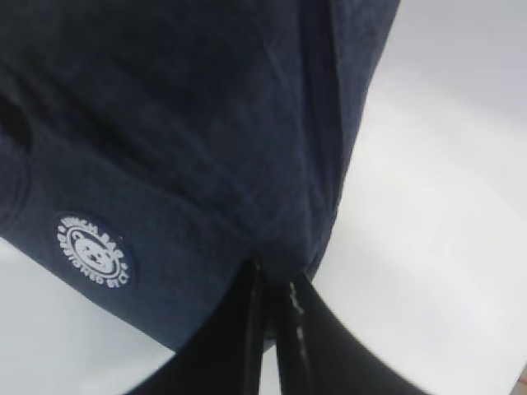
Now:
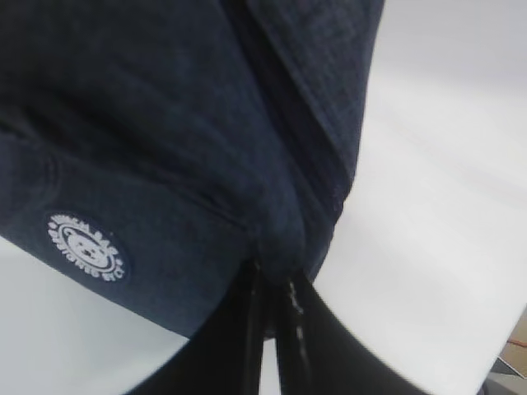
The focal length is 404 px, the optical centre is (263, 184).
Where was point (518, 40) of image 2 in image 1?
[521, 99]
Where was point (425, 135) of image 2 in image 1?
[430, 188]
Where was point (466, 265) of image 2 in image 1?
[470, 319]
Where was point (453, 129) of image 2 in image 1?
[458, 183]
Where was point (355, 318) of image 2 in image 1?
hidden
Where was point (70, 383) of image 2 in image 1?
out of view
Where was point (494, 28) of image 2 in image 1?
[498, 86]
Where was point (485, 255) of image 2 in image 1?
[489, 310]
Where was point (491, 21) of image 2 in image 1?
[495, 80]
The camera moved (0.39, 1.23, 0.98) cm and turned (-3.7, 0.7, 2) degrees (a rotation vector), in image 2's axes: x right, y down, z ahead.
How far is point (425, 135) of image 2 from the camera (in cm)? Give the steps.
Match in image 1: (430, 188)
Lens distortion: small
Corrected for the turn = (430, 188) rotated by (3.7, -0.7, -2) degrees = (424, 156)
Parallax in y = 156 − 135 = 21 px
Pixels from centre = 156 − 184 = -28 px
Depth = (focal length × move down − pixels from centre × move ahead) / parallax = (404 × 1.23 − (-28) × 0.98) / 21 = (496.92 − (-27.44)) / 21 = 524.36 / 21 = 25.0 cm
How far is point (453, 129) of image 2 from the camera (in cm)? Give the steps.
Match in image 1: (458, 183)
Lens distortion: small
Corrected for the turn = (458, 183) rotated by (3.7, -0.7, -2) degrees = (452, 150)
Parallax in y = 150 − 129 = 21 px
Pixels from centre = 150 − 184 = -34 px
Depth = (focal length × move down − pixels from centre × move ahead) / parallax = (404 × 1.23 − (-34) × 0.98) / 21 = (496.92 − (-33.32)) / 21 = 530.24 / 21 = 25.2 cm
